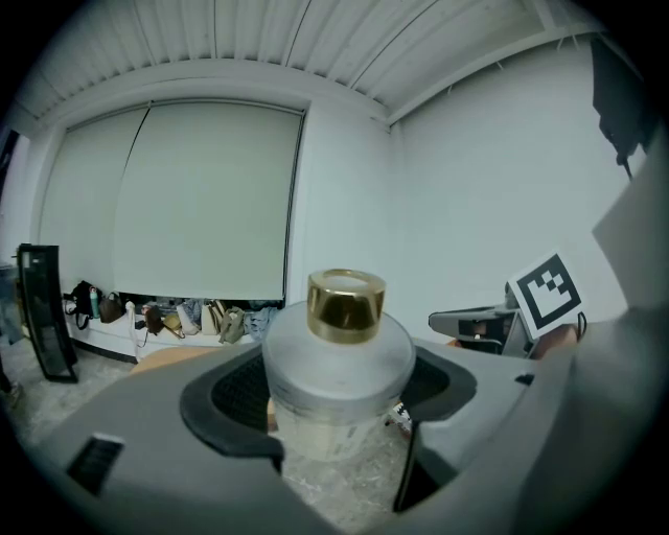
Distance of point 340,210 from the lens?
around 1.4 m
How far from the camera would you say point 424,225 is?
around 1.4 m
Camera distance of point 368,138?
around 1.5 m
